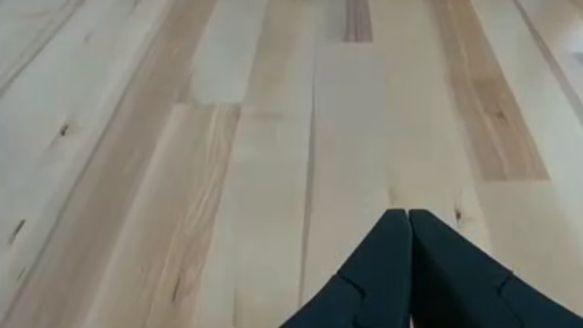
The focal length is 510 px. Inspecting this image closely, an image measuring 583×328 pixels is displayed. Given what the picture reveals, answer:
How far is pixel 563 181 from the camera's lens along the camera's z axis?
0.895 ft

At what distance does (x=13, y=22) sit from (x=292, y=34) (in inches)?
9.11

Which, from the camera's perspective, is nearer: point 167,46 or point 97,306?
point 97,306

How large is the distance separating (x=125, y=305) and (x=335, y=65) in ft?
0.718

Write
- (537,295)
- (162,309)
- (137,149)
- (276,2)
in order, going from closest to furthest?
(537,295) < (162,309) < (137,149) < (276,2)

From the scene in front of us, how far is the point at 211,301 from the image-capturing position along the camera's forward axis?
9.34 inches

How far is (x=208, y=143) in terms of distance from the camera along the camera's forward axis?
12.57 inches

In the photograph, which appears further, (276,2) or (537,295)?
(276,2)

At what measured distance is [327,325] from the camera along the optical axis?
0.201 ft

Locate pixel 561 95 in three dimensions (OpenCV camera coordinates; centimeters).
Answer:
(18.8, -4.7, 33.3)

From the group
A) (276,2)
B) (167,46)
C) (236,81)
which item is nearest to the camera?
(236,81)

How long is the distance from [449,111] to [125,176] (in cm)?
20.1

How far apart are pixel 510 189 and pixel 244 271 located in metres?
0.149

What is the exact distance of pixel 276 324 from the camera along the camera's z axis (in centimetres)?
22.6

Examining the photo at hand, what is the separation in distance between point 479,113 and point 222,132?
16.5cm

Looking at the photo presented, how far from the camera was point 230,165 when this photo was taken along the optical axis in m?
0.303

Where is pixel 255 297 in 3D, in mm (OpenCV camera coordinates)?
(-15, 60, 236)

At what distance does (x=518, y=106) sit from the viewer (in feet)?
1.073

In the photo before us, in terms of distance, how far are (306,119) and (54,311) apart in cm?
17.1

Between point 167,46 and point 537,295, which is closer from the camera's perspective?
point 537,295

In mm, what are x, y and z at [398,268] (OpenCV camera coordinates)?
(16, 16, 76)

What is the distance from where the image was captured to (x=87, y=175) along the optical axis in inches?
12.03

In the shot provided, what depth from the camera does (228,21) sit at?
43.7 centimetres
